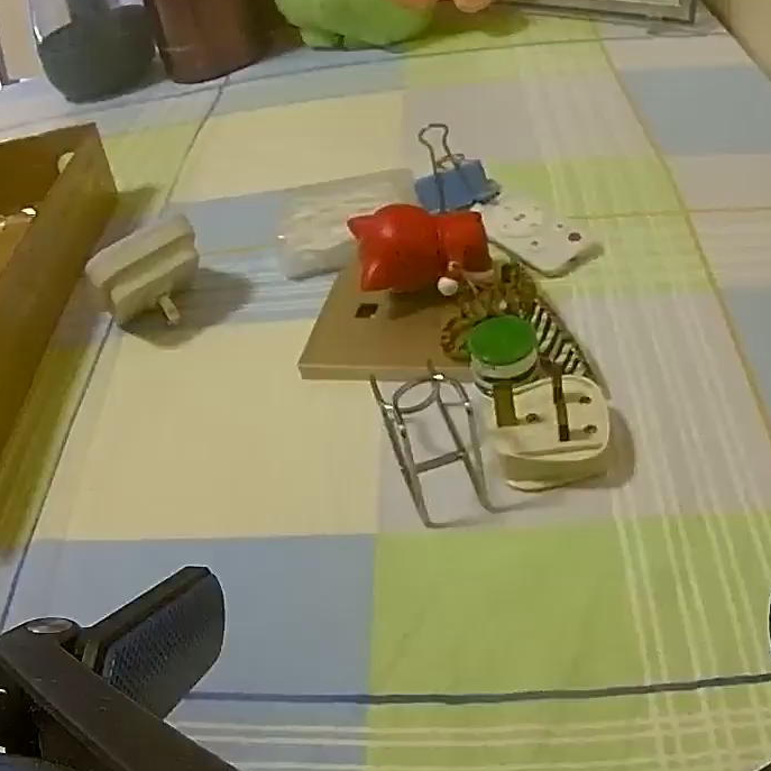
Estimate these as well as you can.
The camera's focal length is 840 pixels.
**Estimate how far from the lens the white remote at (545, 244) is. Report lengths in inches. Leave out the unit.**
17.9

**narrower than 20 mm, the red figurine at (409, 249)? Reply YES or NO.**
NO

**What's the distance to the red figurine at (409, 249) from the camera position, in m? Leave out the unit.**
0.411

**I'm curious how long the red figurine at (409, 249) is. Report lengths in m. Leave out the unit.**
0.067

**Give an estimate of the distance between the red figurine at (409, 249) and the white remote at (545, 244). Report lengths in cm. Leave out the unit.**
8.3

